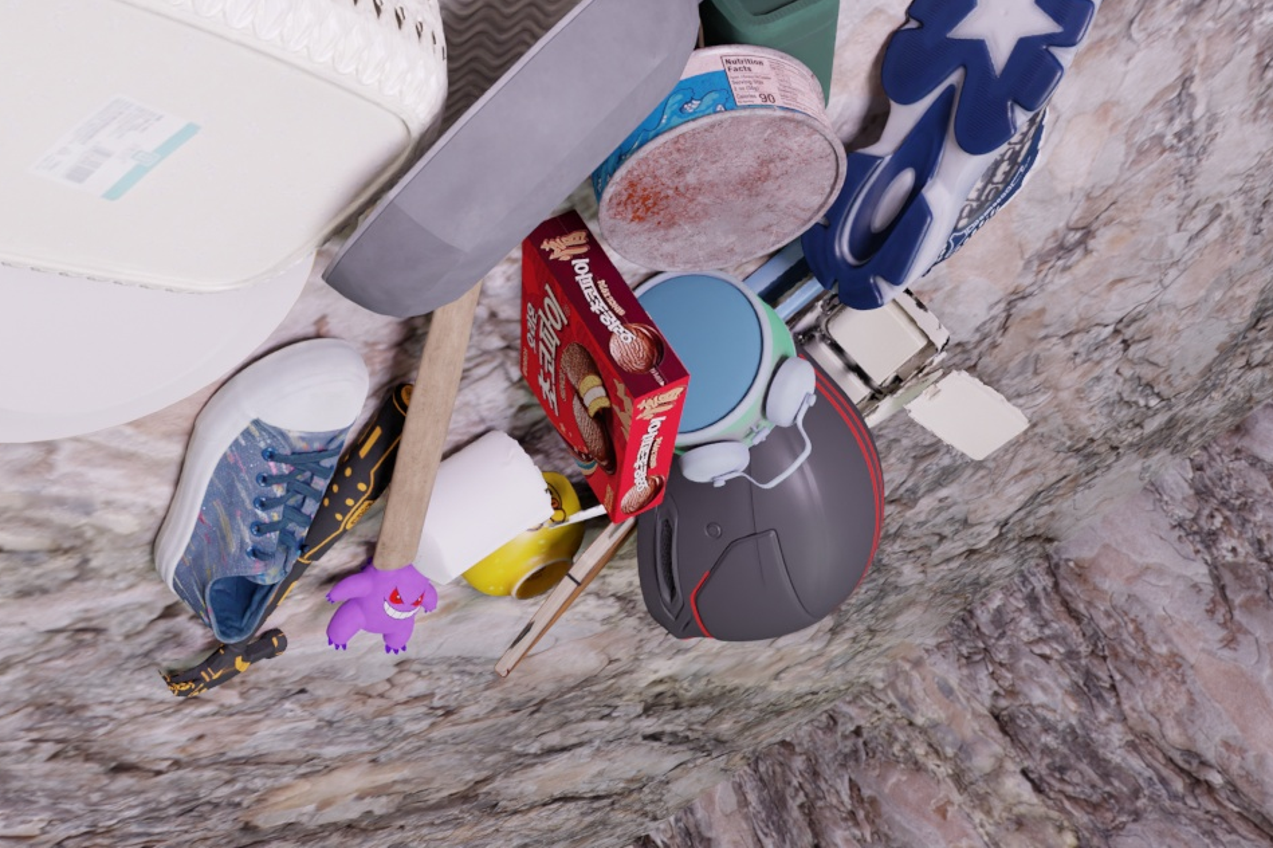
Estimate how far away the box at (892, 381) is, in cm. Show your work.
Opposite edges: (828, 293), (979, 459)
Physical span across the view: about 18.2 cm
Span in pixels = sqrt((979 - 828)^2 + (459 - 293)^2) = 224 px
Focal length: about 1230 px
Distance = focal length * physical span / span in pixels = 1230 * 18.2 / 224 = 99.9 cm
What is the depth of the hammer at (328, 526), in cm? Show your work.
Opposite edges: (411, 392), (170, 689)
Physical span across the view: about 26.5 cm
Span in pixels = sqrt((411 - 170)^2 + (689 - 392)^2) = 382 px
Distance = focal length * physical span / span in pixels = 1230 * 26.5 / 382 = 85.3 cm
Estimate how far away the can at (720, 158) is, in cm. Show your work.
Opposite edges: (593, 174), (846, 174)
Physical span across the view: about 13.1 cm
Span in pixels = 846 - 593 = 253 px
Distance = focal length * physical span / span in pixels = 1230 * 13.1 / 253 = 63.7 cm
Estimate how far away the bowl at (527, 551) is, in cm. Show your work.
Opposite edges: (567, 478), (477, 591)
Physical span across the view: about 11.8 cm
Span in pixels = sqrt((567 - 477)^2 + (591 - 478)^2) = 144 px
Distance = focal length * physical span / span in pixels = 1230 * 11.8 / 144 = 100.8 cm
